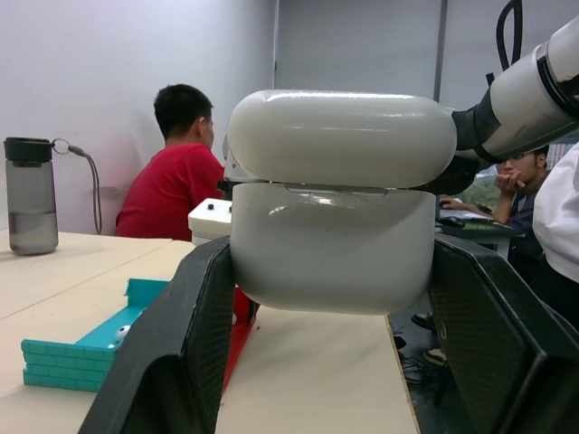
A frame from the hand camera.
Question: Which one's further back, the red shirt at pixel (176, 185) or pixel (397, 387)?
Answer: The red shirt at pixel (176, 185)

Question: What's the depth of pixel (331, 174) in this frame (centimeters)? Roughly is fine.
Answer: 8 cm

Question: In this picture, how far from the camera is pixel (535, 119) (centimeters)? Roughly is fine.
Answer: 27 cm

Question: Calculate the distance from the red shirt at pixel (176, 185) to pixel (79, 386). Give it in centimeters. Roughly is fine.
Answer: 81 cm

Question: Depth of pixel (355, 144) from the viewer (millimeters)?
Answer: 78 mm

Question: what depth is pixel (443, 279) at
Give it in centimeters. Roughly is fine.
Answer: 8 cm

